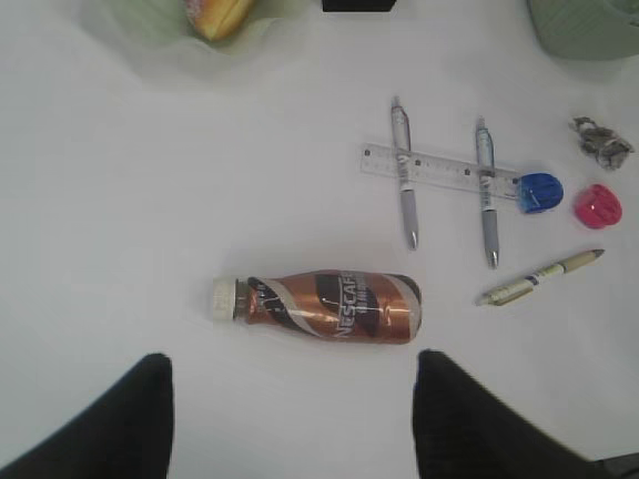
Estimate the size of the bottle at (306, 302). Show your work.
Real size ≈ 16.0 cm
Opposite edges: (214, 296), (420, 311)
Size in pixels = √((420 − 214)² + (311 − 296)²) = 207 px
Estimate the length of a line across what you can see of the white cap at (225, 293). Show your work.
Real size ≈ 3.2 cm
Opposite edges: (225, 277), (225, 319)
Size in pixels = 319 − 277 = 42 px
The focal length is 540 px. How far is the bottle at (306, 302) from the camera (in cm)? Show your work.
Distance = focal length × real size / size in pixels = 540 × 16.0 / 207 = 41.7 cm
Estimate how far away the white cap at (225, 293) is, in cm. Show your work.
Distance = focal length × real size / size in pixels = 540 × 3.2 / 42 = 41.1 cm
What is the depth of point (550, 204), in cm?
51.6
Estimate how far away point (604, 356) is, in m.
0.512
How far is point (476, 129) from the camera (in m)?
0.536
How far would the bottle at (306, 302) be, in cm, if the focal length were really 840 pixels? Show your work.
Distance = focal length × real size / size in pixels = 840 × 16.0 / 207 = 64.9 cm
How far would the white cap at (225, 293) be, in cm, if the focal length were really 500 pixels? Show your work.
Distance = focal length × real size / size in pixels = 500 × 3.2 / 42 = 38.1 cm
